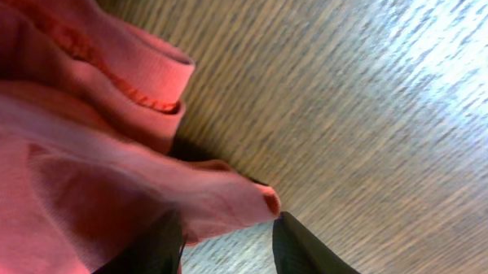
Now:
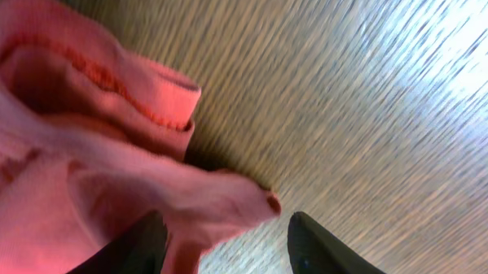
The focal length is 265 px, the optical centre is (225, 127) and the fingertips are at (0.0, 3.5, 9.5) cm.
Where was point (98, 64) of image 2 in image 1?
[68, 26]
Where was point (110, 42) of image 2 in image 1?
out of view
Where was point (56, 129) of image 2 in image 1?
[12, 103]
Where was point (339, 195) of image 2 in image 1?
[345, 195]
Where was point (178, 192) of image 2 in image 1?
[162, 185]
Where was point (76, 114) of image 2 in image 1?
[40, 86]
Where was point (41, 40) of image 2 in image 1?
out of view
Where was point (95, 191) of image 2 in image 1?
[63, 179]
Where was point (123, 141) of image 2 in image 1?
[97, 122]
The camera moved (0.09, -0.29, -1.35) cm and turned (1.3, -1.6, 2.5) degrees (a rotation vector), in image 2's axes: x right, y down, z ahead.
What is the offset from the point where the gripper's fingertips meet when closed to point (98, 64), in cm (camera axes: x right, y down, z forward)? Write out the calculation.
Match in image 1: (68, 26)
Lens distortion: small
With the camera's turn undone = (68, 26) rotated by (-1.3, 1.6, -2.5) degrees = (75, 41)
Shift in x = 75 - 98 = -23 px
Pixels from centre = 75 - 225 = -150 px
Depth = (focal length * move right - pixels from centre * move ahead) / shift = (265 * 0.09 - (-150) * (-1.35)) / (-23) = (23.85 - 202.5) / (-23) = -178.65 / (-23) = 7.8 cm
Right of the camera = (x - centre x) * depth / focal length = (98 - 225) * 7.8 / 265 = -3.7 cm
Down from the camera = (y - centre y) * depth / focal length = (64 - 127) * 7.8 / 265 = -1.9 cm
Offset = (right, down, depth) - fingertips = (-3.7, -1.9, 7.8) - (0.0, 3.5, 9.5) = (-3.7, -5.4, -1.7) cm
Between the fingers? no
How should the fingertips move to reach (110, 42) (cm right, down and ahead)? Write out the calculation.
Match in image 1: out of view, so can't triangulate
Estimated depth: about 8.3 cm
Right of the camera = (x - centre x) * depth / focal length = (110 - 225) * 8.3 / 265 = -3.6 cm
Down from the camera = (y - centre y) * depth / focal length = (42 - 127) * 8.3 / 265 = -2.7 cm
Offset = (right, down, depth) - fingertips = (-3.6, -2.7, 8.3) - (0.0, 3.5, 9.5) = (-3.6, -6.2, -1.2) cm
Between the fingers? no
